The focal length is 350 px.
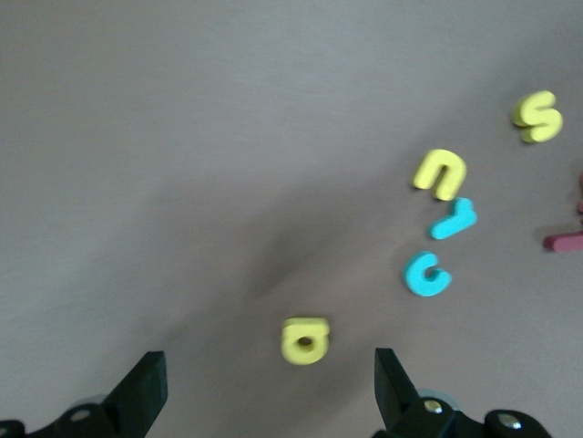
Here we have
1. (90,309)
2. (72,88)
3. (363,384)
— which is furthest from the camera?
(363,384)

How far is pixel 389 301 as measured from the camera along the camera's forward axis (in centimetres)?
20.8

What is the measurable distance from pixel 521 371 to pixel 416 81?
0.193 m

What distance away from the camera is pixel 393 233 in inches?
7.89

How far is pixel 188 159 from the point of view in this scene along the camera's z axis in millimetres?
183

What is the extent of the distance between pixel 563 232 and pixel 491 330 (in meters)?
0.073

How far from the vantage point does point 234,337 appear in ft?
0.668

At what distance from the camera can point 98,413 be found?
10.4 cm

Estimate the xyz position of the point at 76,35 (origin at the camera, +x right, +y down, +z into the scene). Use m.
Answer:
(-0.105, -0.090, 0.168)

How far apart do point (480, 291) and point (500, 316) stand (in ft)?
0.073

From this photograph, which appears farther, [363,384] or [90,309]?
[363,384]

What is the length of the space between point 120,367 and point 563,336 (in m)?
0.272

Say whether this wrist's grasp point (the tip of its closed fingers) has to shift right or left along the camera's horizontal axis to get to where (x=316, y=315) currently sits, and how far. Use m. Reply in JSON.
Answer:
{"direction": "right", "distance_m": 0.023}

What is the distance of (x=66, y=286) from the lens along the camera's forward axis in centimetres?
19.0

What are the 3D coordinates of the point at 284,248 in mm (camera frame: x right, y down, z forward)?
(-5, 14, 197)

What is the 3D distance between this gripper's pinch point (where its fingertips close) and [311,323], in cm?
4.2

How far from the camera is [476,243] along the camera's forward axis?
206 millimetres

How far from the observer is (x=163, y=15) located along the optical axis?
6.68 inches

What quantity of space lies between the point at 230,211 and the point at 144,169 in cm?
4.9

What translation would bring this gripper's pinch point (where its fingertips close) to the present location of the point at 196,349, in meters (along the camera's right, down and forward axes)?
(-0.046, 0.010, 0.039)

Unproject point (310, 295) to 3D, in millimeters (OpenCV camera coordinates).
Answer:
(9, 41, 203)

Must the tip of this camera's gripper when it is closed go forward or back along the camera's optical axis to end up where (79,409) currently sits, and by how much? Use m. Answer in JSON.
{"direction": "back", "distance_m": 0.061}

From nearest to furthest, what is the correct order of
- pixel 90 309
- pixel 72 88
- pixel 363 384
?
pixel 72 88, pixel 90 309, pixel 363 384

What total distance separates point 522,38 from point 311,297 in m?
0.180

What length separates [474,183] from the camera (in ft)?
0.653

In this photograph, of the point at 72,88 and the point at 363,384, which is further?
the point at 363,384
